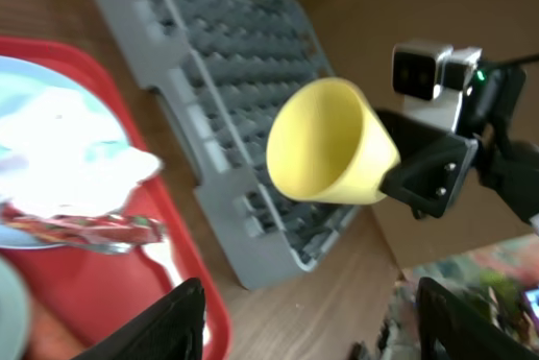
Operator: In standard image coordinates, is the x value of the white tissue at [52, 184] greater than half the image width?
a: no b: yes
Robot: a
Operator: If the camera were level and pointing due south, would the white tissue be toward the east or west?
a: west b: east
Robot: b
